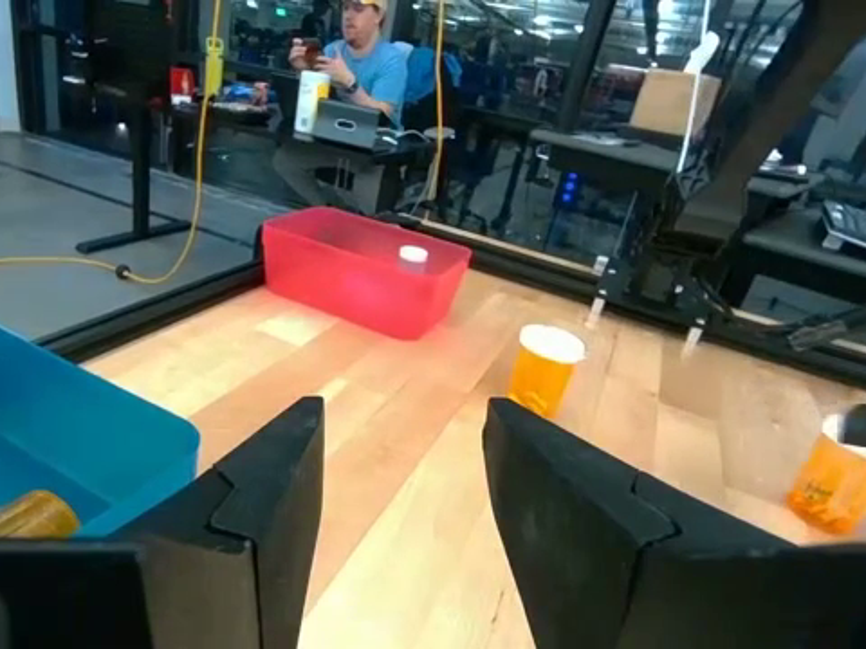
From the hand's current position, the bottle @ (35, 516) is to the left.
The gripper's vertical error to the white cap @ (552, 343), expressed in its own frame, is 0.098 meters down.
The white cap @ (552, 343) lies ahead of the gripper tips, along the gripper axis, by 0.298 meters.
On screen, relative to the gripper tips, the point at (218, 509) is lower.
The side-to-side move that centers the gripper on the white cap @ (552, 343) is 0.134 meters right.
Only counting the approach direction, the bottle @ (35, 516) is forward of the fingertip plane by 0.094 meters.
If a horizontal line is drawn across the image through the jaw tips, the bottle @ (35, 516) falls below it.
